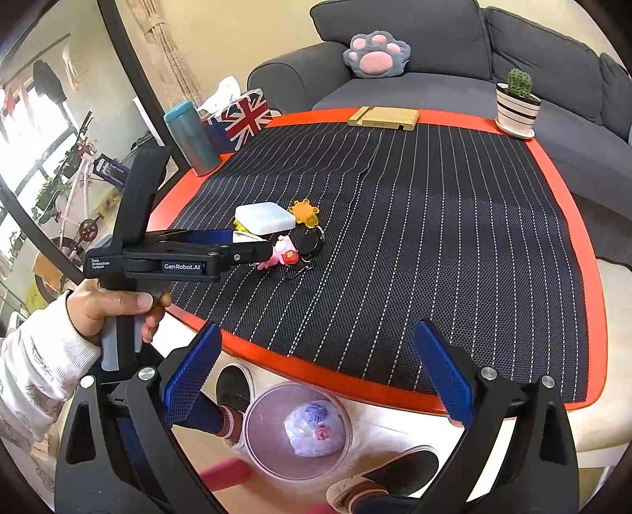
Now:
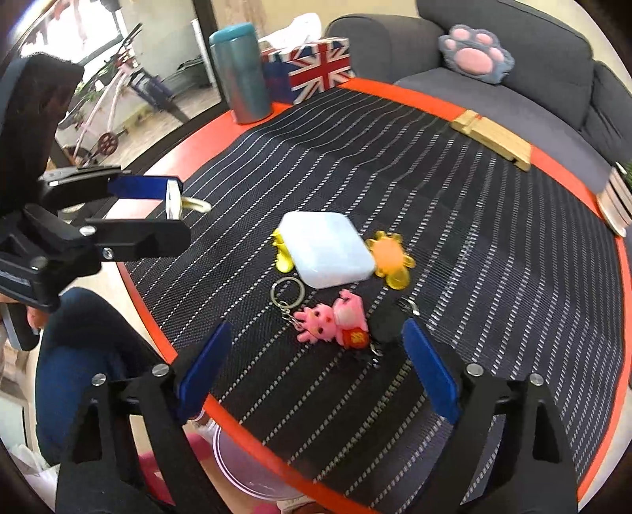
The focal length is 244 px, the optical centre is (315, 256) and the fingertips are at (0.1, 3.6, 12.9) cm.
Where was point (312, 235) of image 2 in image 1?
[253, 212]
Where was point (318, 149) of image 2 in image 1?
[255, 173]
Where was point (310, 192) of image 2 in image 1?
[254, 199]
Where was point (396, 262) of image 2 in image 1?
[308, 212]
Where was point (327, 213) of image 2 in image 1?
[263, 203]
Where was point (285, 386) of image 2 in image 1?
[257, 300]
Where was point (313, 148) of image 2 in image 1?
[252, 174]
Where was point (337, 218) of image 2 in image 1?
[269, 203]
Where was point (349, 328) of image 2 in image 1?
[285, 252]
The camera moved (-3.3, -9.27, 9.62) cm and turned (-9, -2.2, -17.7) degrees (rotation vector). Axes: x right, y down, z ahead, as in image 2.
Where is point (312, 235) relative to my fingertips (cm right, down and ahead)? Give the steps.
Same point in image 1: (253, 212)
Lens distortion: small
With the camera's turn undone = (253, 212) rotated by (9, 2.2, 17.7) degrees = (283, 156)
Disparity in y = 156 - 235 = -79 px
Pixels from centre = 156 - 256 = -100 px
Depth = (focal length · move down - pixels from centre · move ahead) / disparity = (244 · (-9.27) - (-100) · 9.62) / (-79) = (-2261.88 - (-962)) / (-79) = -1299.88 / (-79) = 16.5 cm
Right of the camera = (x - centre x) · depth / focal length = (312 - 315) · 16.5 / 244 = -0.2 cm
Down from the camera = (y - centre y) · depth / focal length = (235 - 256) · 16.5 / 244 = -1.4 cm
From the fingertips = (right, down, depth) - fingertips = (-0.2, -1.4, 16.5) - (0.1, 3.6, 12.9) = (-0.3, -5.0, 3.6) cm
Between the fingers? no
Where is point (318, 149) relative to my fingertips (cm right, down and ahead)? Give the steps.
Same point in image 1: (255, 173)
Lens distortion: small
With the camera's turn undone = (255, 173) rotated by (9, 2.2, 17.7) degrees = (297, 114)
Disparity in y = 114 - 149 = -35 px
Pixels from centre = 114 - 256 = -142 px
Depth = (focal length · move down - pixels from centre · move ahead) / disparity = (244 · (-9.27) - (-142) · 9.62) / (-35) = (-2261.88 - (-1366.04)) / (-35) = -895.84 / (-35) = 25.6 cm
Right of the camera ≈ 0.3 cm
Down from the camera ≈ -12.0 cm
From the fingertips = (right, down, depth) - fingertips = (0.3, -12.0, 25.6) - (0.1, 3.6, 12.9) = (0.2, -15.6, 12.7) cm
Between the fingers? no
